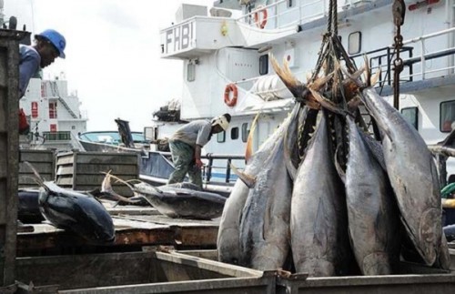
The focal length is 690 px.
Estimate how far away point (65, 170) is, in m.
10.988
